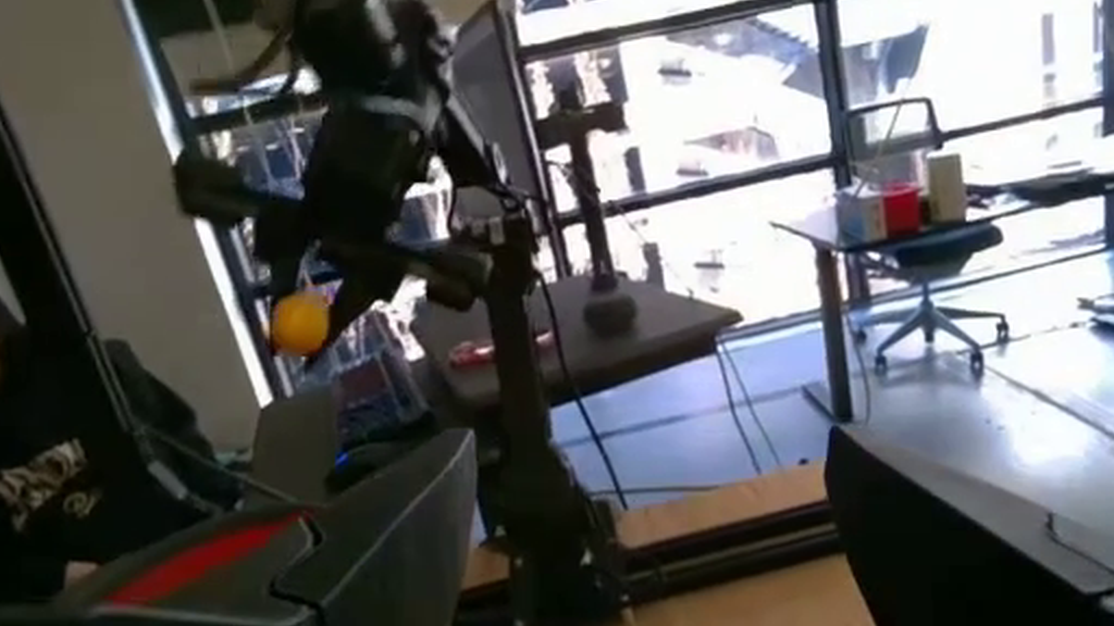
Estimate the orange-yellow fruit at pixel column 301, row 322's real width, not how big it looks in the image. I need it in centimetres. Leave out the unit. 3
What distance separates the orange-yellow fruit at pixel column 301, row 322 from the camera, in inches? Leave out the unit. 15
